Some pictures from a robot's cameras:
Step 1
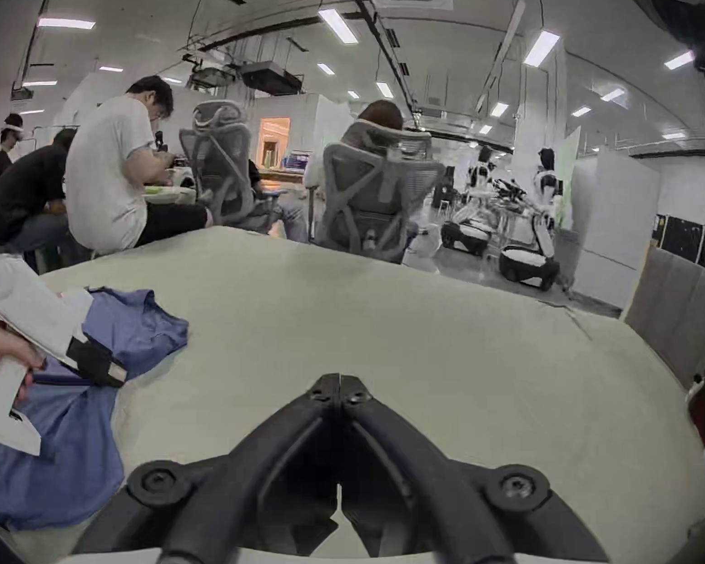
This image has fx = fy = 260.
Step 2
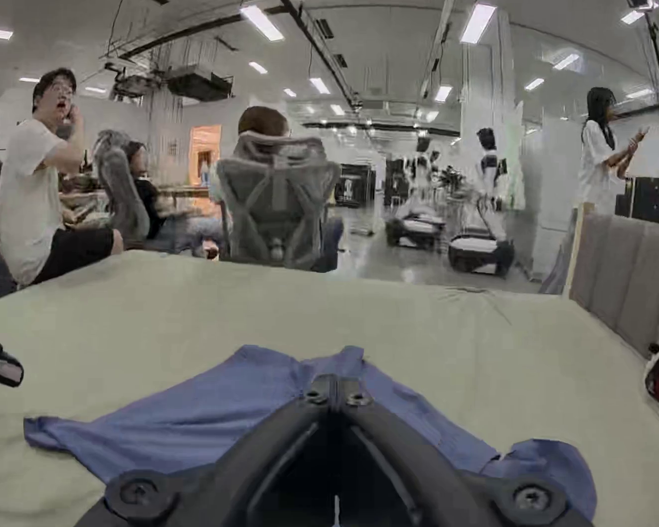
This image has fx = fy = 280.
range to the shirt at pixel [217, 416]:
14.5 in
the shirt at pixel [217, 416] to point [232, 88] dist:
321.4 in
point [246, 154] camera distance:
40.5 in
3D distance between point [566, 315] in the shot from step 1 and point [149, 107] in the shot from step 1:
73.8 in
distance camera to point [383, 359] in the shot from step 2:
21.6 in
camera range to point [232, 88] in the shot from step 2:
252.7 in
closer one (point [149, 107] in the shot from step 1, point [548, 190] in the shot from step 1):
point [149, 107] in the shot from step 1
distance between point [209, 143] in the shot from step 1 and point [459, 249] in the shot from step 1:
127.9 in
